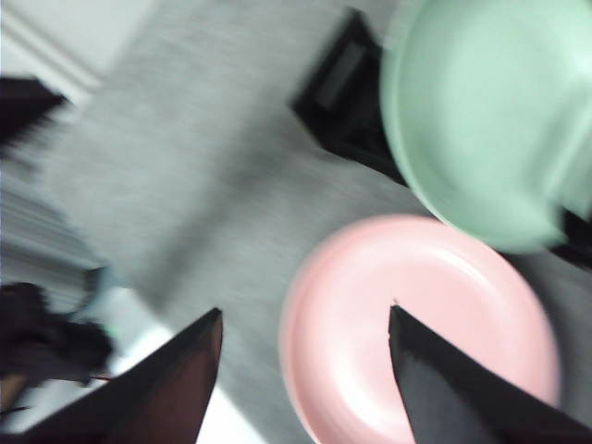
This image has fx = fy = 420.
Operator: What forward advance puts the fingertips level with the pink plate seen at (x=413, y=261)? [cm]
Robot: The pink plate seen at (x=413, y=261) is 21.9 cm ahead.
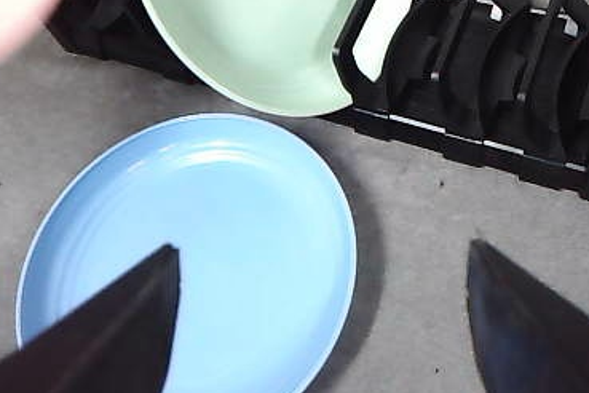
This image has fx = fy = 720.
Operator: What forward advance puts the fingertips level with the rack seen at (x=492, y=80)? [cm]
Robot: The rack seen at (x=492, y=80) is 31.1 cm ahead.
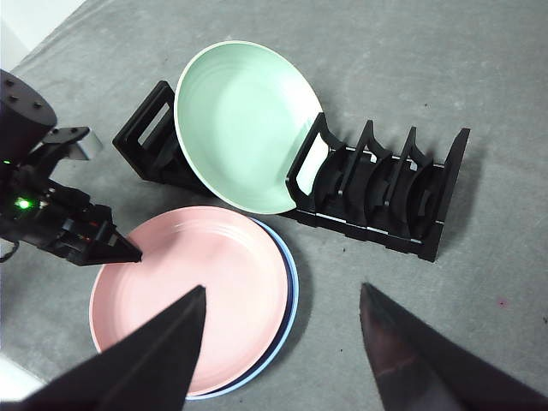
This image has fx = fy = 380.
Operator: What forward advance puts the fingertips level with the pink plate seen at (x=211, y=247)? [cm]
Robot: The pink plate seen at (x=211, y=247) is 30.3 cm ahead.
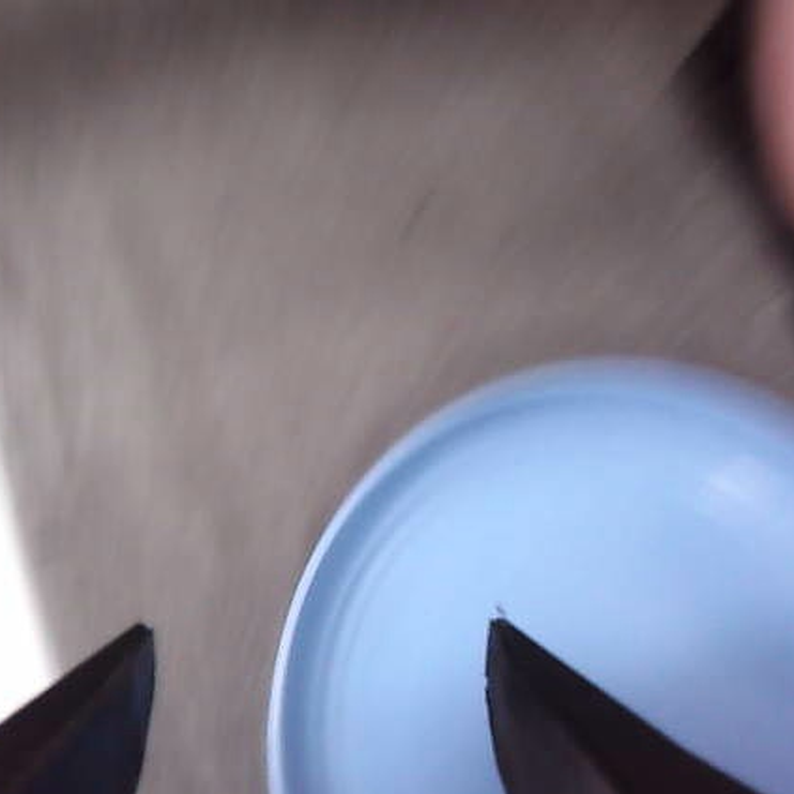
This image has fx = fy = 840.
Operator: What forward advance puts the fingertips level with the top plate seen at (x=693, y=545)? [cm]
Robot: The top plate seen at (x=693, y=545) is 11.8 cm ahead.
